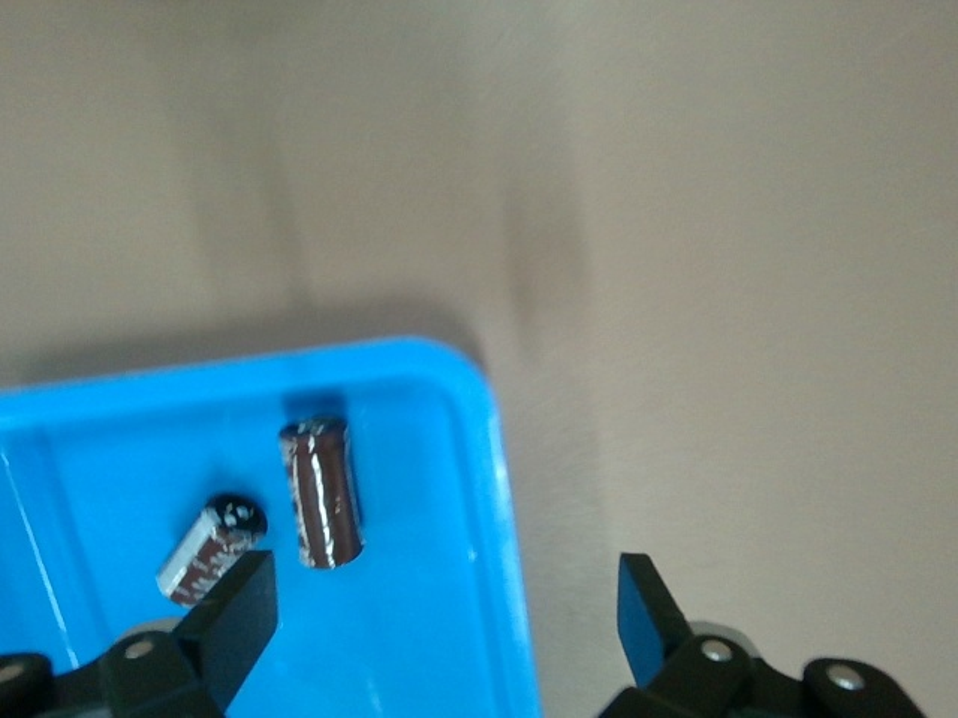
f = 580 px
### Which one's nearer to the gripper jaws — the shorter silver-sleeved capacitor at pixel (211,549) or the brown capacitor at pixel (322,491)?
Closest is the brown capacitor.

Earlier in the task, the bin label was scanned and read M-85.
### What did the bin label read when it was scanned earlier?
It read M-85.

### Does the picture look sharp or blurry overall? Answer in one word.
Blurry

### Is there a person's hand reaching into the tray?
No, no hand is visible.

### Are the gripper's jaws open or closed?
The gripper's jaws are wide open.

